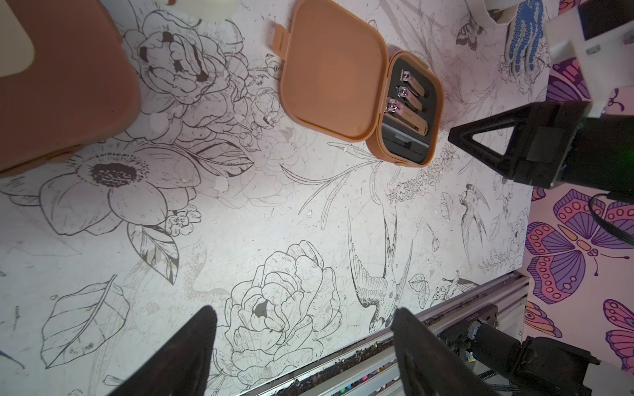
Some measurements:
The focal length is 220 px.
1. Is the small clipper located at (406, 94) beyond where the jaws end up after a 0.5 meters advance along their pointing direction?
no
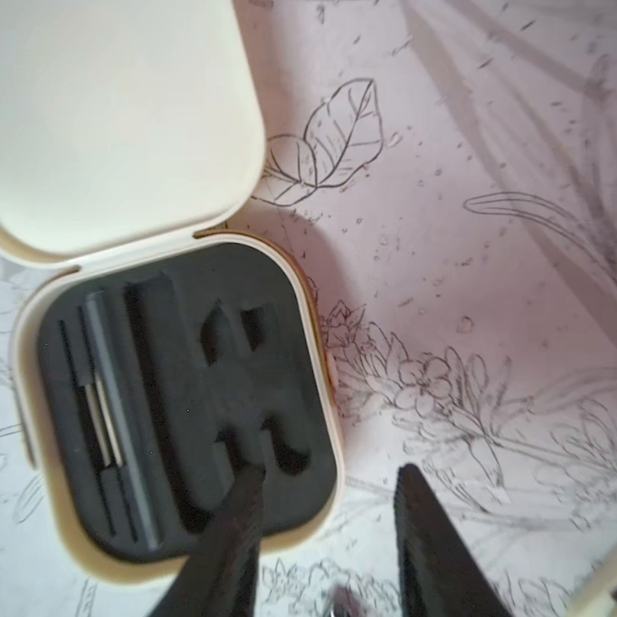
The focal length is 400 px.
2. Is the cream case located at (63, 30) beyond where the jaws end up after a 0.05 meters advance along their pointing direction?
yes
